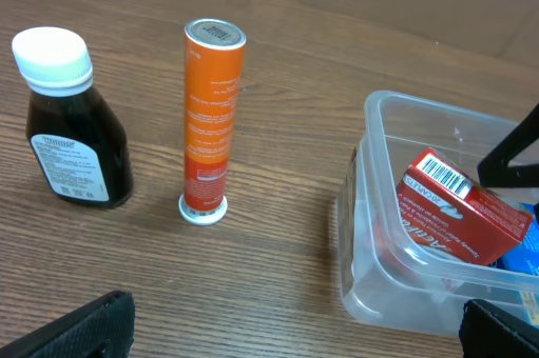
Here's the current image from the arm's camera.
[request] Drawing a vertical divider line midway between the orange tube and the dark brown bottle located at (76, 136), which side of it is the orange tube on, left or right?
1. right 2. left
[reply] 1
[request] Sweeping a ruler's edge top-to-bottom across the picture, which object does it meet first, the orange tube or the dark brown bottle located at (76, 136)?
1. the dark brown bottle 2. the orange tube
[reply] 2
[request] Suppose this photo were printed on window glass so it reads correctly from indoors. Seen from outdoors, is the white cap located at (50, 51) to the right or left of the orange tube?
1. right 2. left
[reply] 1
